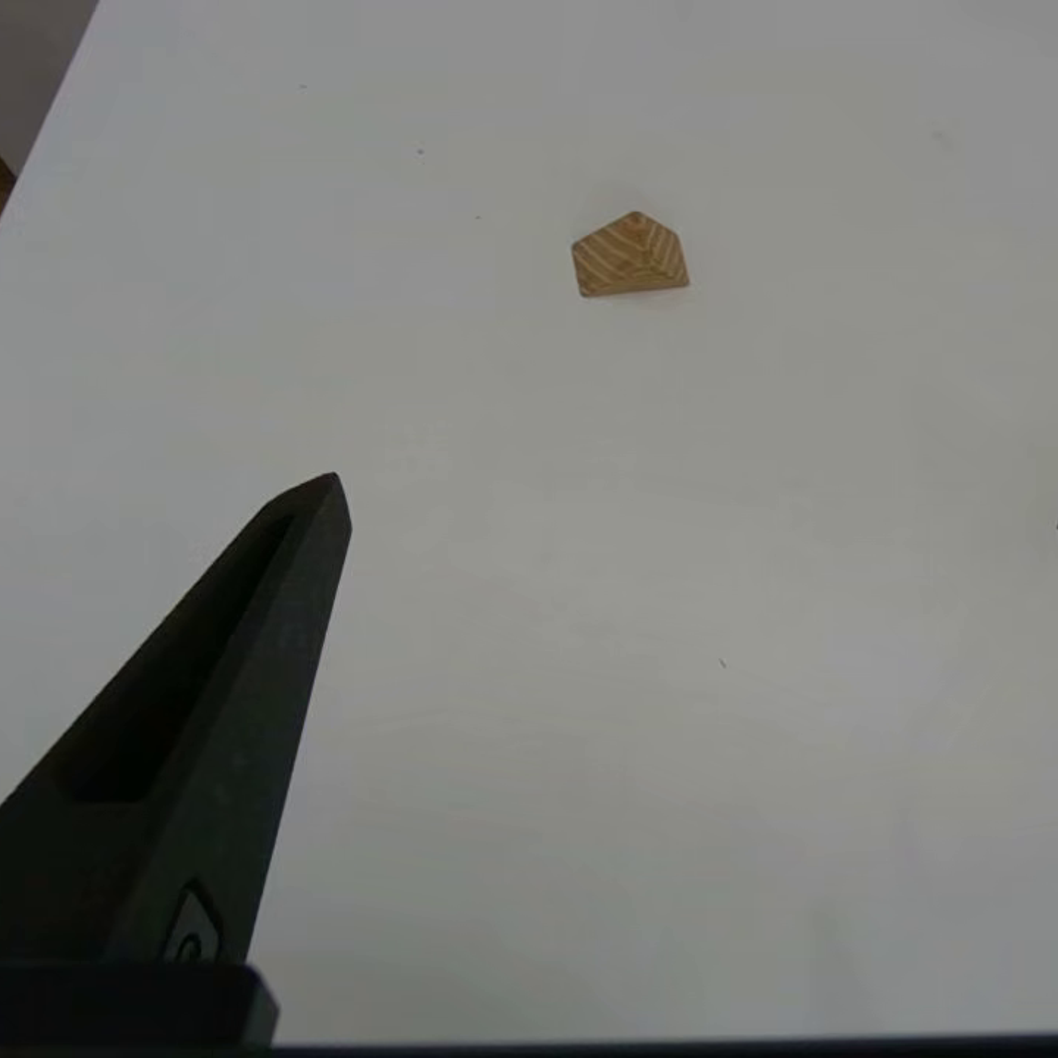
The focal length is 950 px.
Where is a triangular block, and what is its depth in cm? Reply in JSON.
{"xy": [629, 256], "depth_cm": 38.6}
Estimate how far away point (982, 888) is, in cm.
38.4
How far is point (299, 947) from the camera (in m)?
0.326
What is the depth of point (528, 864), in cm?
34.8
